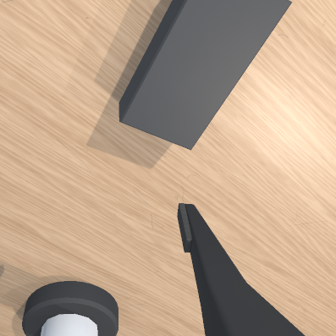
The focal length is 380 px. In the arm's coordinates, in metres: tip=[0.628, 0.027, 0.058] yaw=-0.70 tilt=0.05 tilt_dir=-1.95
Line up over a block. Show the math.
Block: pixel (200, 51)
Going straight down, the gripper lands at: (96, 70)
Gap right in the picture ≈ 0.056 m
Gap up in the picture ≈ 0.024 m
Picture right, in the arm's axes = (cos(yaw), sin(yaw)) = (cos(-0.70), sin(-0.70)) = (0.765, -0.644)
Picture up, in the arm's axes = (-sin(yaw), cos(yaw)) = (0.644, 0.765)
Move = gap right × picture right + gap up × picture up = 0.056 × (0.765, -0.644) + 0.024 × (0.644, 0.765) = (0.058, -0.018) m
Goal = tip + move = (0.628, 0.027) + (0.058, -0.018) = (0.686, 0.009) m
Distance to move = √(0.058² + (-0.018)²) = 0.061 m
Lined up already (within 0.02 m)? 0.061 ≥ 0.02, so no
